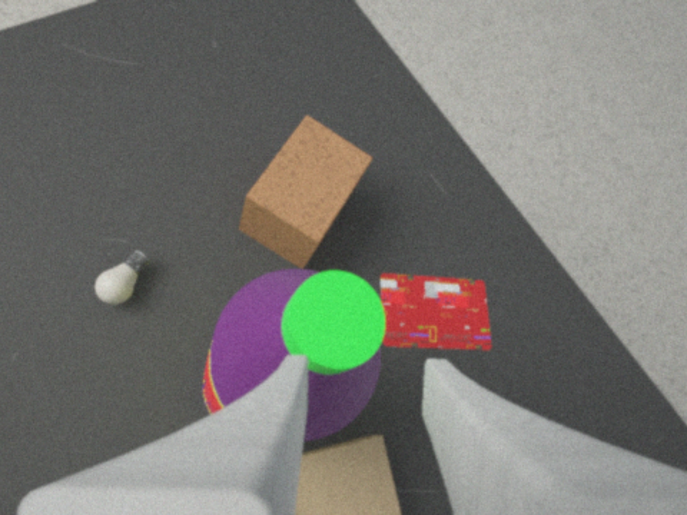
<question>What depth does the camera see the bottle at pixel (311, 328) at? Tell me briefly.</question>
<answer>The camera is 0.153 metres from the bottle at pixel (311, 328).</answer>
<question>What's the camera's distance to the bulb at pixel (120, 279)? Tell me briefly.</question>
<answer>Depth: 0.312 metres.</answer>
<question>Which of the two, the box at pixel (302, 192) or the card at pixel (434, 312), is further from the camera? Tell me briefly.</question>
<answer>The card is further away.</answer>
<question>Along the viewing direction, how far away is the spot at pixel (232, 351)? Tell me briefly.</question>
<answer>0.190 metres.</answer>
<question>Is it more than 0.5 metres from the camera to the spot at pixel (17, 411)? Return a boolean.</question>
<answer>false</answer>
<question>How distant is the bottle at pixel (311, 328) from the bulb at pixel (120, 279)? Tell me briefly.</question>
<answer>Roughly 0.203 metres.</answer>
